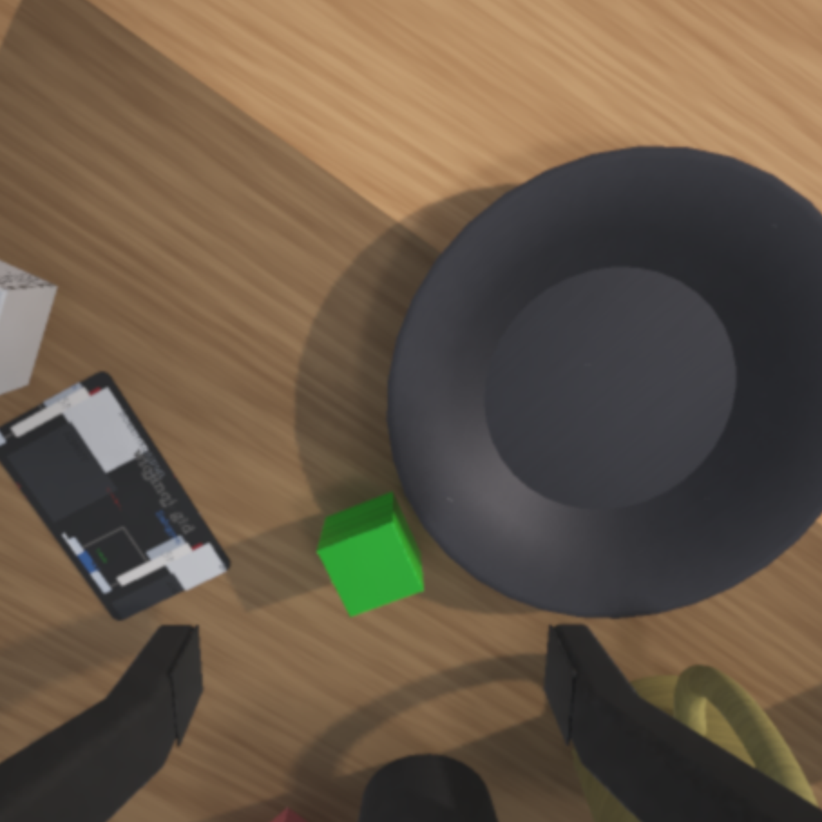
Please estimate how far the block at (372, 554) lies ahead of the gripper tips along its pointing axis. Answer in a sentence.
The along-axis distance from the fingertips to the block at (372, 554) works out to 5.8 centimetres.
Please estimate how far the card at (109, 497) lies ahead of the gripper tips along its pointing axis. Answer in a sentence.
The along-axis distance from the fingertips to the card at (109, 497) works out to 8.7 centimetres.
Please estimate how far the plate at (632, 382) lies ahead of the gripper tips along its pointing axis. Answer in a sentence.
The along-axis distance from the fingertips to the plate at (632, 382) works out to 7.6 centimetres.
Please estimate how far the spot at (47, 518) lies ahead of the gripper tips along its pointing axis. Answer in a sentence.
The along-axis distance from the fingertips to the spot at (47, 518) works out to 8.8 centimetres.
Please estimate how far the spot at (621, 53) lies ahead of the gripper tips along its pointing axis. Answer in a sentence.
The along-axis distance from the fingertips to the spot at (621, 53) works out to 7.8 centimetres.
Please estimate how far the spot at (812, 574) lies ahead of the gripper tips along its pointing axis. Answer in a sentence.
The along-axis distance from the fingertips to the spot at (812, 574) works out to 8.0 centimetres.
